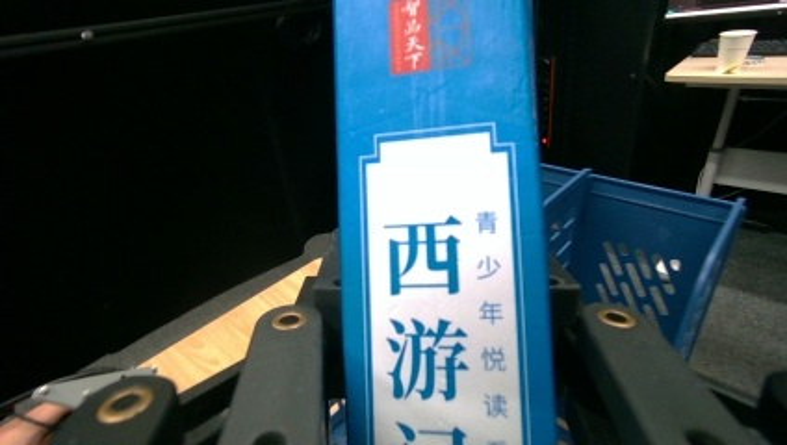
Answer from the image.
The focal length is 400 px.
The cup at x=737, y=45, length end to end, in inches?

around 4.3 in

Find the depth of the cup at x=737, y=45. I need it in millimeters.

around 1079 mm

